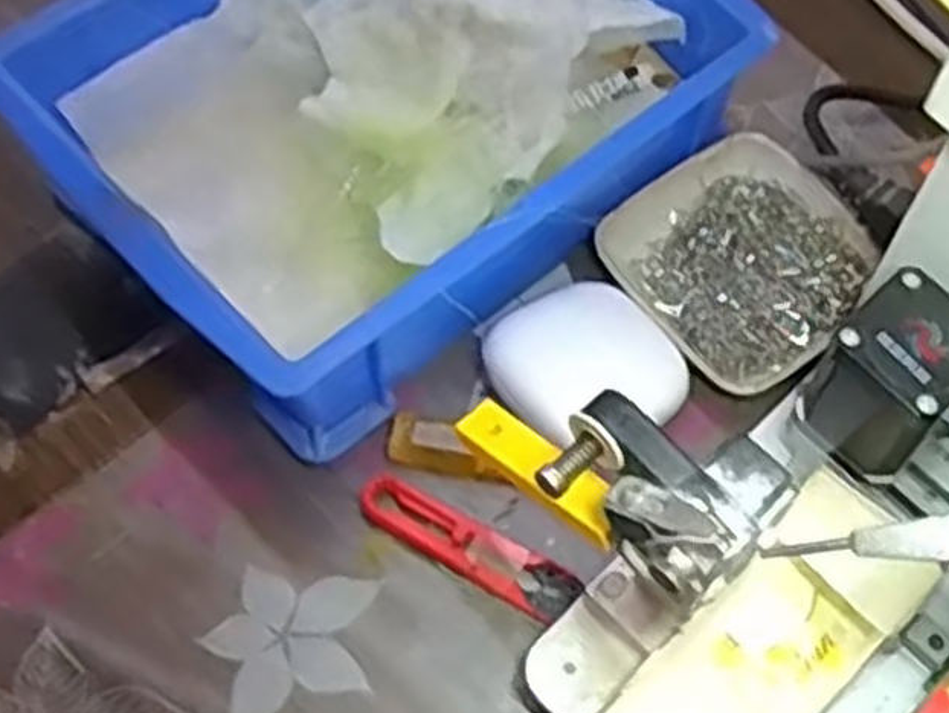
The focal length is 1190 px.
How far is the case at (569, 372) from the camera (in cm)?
44.6
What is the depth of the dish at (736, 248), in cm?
48.3
